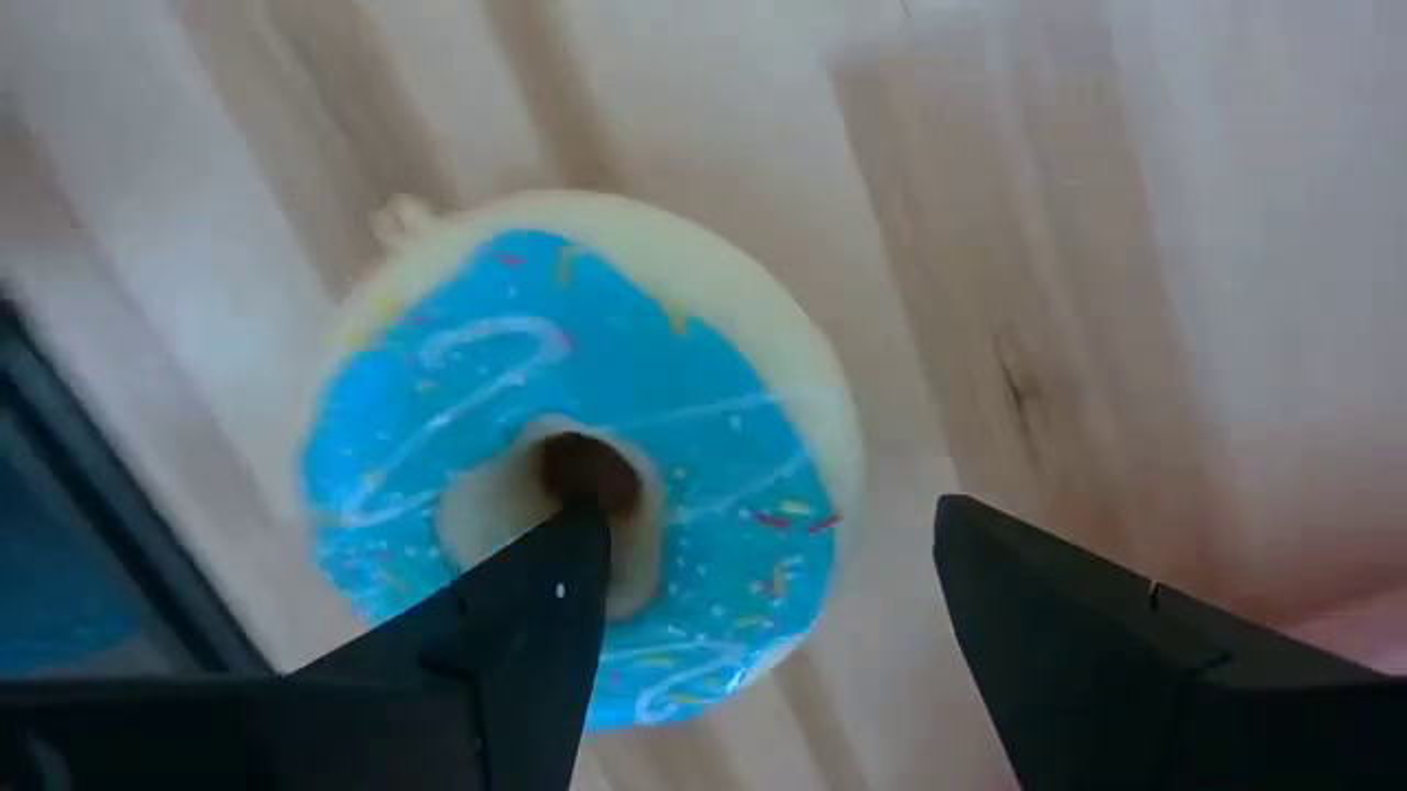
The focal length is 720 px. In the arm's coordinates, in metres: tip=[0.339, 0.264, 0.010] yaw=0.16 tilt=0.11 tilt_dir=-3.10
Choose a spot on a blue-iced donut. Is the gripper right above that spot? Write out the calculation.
Blue-iced donut: pixel (577, 473)
Going straight down, the gripper lands at: (774, 525)
Offset right in the picture ≈ -0.028 m
Offset up in the picture ≈ 0.011 m
Picture right, in the arm's axes = (cos(yaw), sin(yaw)) = (cos(0.16), sin(0.16)) = (0.987, 0.159)
Picture up, in the arm's axes = (-sin(yaw), cos(yaw)) = (-0.159, 0.987)
Move = offset right * picture right + offset up * picture up = -0.028 * (0.987, 0.159) + 0.011 * (-0.159, 0.987) = (-0.029, 0.006) m
New position = tip + move = (0.339, 0.264) + (-0.029, 0.006) = (0.310, 0.270) m
Distance to move = sqrt((-0.029)^2 + 0.006^2) = 0.030 m
Lined up (within 0.02 m)? 0.030 >= 0.02, so no
